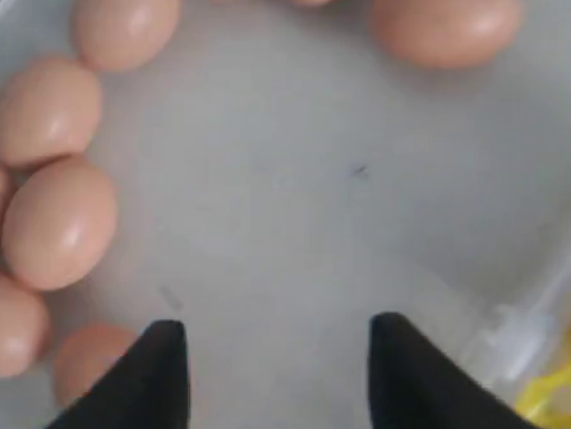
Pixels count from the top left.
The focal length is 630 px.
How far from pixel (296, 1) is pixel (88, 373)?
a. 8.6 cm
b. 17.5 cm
b. 17.5 cm
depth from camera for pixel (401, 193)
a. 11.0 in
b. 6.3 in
a. 11.0 in
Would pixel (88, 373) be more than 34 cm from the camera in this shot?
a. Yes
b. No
b. No
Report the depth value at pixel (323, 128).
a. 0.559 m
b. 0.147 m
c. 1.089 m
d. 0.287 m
d. 0.287 m
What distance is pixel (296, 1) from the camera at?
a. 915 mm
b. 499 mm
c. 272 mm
c. 272 mm
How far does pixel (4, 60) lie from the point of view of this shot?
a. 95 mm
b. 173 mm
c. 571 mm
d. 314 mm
d. 314 mm
